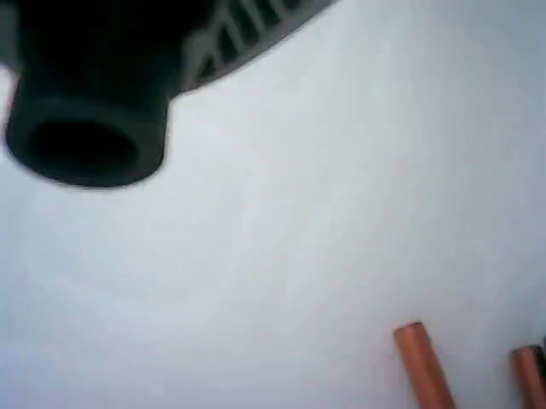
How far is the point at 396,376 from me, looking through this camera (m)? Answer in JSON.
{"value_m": 0.264}
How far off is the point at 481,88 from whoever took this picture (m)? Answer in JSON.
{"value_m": 0.230}
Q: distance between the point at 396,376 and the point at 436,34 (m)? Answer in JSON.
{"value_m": 0.219}
